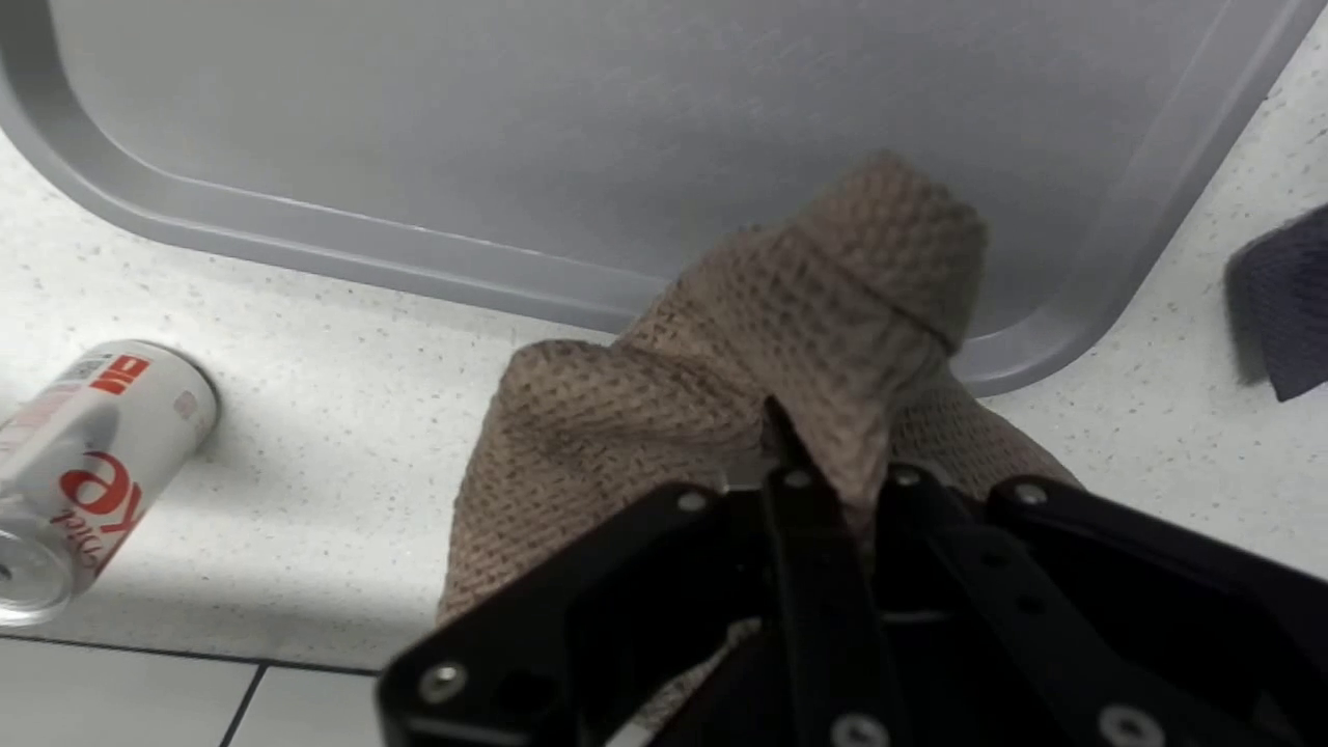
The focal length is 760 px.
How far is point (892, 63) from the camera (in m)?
0.260
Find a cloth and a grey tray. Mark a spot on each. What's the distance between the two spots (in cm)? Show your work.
Cloth: pixel (1279, 273), depth: about 30.0 cm
Grey tray: pixel (500, 154), depth: about 27.7 cm
Gap across the image: about 30.6 cm
Depth gap = 30.0 - 27.7 = 2.3 cm
Distance = sqrt(gap across the image^2 + depth gap^2) = sqrt(30.6^2 + 2.3^2) = 30.7 cm
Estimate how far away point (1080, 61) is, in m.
0.259
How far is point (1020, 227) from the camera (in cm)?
29.4
